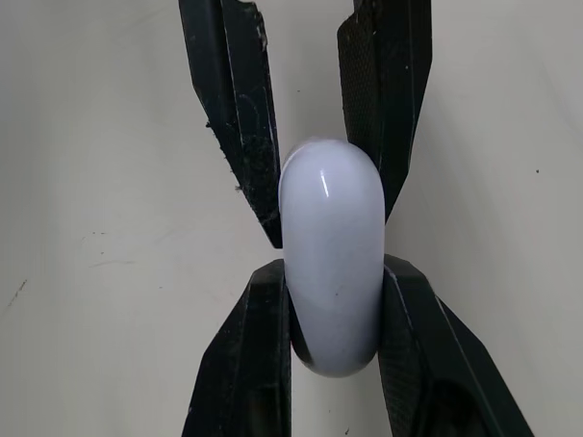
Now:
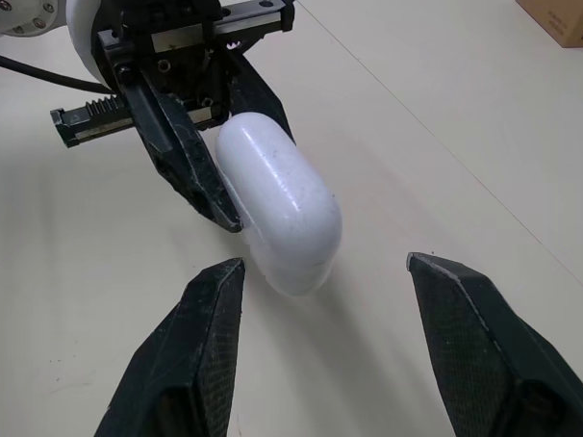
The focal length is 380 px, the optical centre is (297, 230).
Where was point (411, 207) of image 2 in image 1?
[520, 106]
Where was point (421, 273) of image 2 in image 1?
on the gripper
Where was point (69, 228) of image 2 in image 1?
[101, 76]
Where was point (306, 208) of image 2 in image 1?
moved
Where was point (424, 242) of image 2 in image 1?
[526, 156]
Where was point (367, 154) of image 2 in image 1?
[478, 19]
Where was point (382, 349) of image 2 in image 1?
[448, 278]
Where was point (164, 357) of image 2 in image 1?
on the gripper
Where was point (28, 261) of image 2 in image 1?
[57, 111]
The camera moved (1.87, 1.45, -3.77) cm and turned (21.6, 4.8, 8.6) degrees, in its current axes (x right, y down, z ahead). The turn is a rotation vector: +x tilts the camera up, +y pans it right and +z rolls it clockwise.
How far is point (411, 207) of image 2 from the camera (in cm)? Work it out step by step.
Same point in image 1: (520, 106)
Lens distortion: small
With the camera's turn undone = (520, 106) rotated by (-21.6, -4.8, -8.6) degrees = (459, 229)
Disparity in x = 459 - 411 = 48 px
Pixels from centre = 459 - 297 = 162 px
Depth = (focal length * move right - pixels from centre * move ahead) / disparity = (380 * 1.87 - 162 * (-3.77)) / 48 = (710.6 - (-610.74)) / 48 = 1321.34 / 48 = 27.5 cm
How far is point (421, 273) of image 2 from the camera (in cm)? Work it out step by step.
Same point in image 1: it moves with the camera, so can't triangulate
Depth by eye: about 9.2 cm
